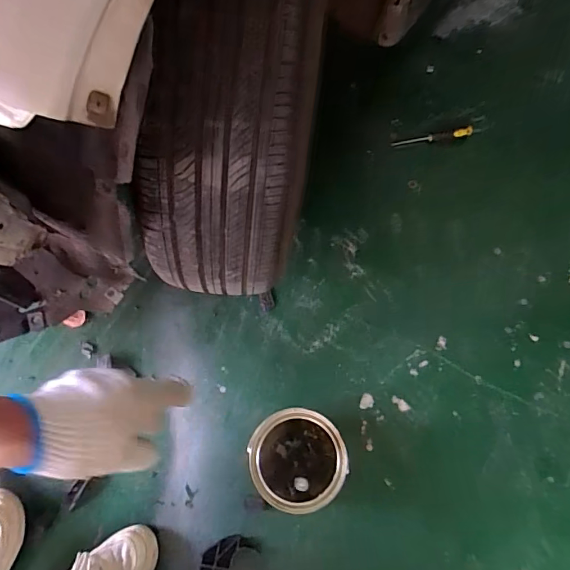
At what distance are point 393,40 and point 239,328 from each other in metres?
0.681

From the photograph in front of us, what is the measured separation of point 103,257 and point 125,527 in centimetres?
51.6

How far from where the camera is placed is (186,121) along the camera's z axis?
0.488 m

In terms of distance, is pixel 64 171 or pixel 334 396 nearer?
pixel 64 171

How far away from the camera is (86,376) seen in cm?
37.5

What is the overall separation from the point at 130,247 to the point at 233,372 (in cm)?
41.1

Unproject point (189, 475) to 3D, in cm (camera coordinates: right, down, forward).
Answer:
(-18.8, 37.4, 85.9)

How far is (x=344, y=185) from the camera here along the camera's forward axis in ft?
3.580

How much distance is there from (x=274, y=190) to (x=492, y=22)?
1121 millimetres

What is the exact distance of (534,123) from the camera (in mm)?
1168

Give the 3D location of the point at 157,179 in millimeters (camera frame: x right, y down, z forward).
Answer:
(-151, -124, 518)

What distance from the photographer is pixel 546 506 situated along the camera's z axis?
2.714 feet

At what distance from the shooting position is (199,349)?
955 mm

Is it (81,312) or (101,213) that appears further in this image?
(81,312)

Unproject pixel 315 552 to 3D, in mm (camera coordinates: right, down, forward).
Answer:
(57, 498, 816)

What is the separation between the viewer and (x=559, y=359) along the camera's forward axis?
0.929m

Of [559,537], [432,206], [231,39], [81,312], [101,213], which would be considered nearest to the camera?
[231,39]

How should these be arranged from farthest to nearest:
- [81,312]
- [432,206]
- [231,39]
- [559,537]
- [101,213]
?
1. [432,206]
2. [81,312]
3. [559,537]
4. [101,213]
5. [231,39]

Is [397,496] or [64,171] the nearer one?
[64,171]

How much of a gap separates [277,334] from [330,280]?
0.174 meters

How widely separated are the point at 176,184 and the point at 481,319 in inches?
29.16

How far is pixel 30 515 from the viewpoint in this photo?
84.4 cm

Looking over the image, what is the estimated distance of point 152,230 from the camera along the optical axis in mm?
572
